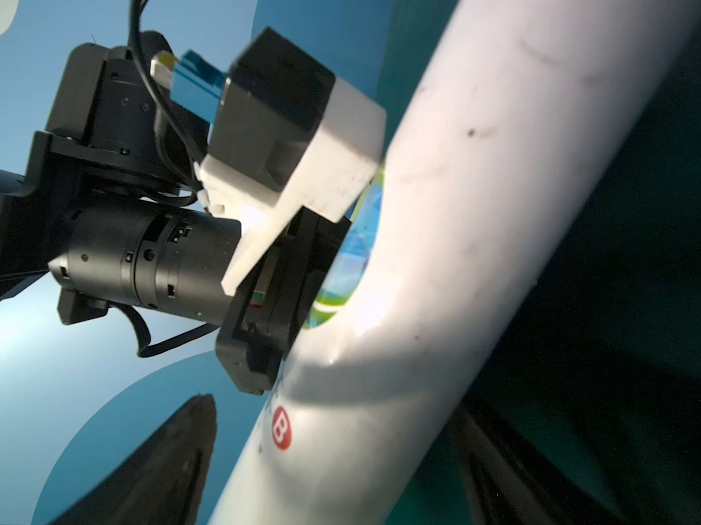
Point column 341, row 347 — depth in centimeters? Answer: Approx. 7.8 centimeters
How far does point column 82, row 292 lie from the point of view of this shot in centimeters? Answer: Approx. 14.7 centimeters
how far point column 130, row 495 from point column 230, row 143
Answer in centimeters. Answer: Approx. 8.4 centimeters
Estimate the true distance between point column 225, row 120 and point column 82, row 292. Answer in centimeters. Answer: Approx. 13.9 centimeters
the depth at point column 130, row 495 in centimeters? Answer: Approx. 6.2 centimeters
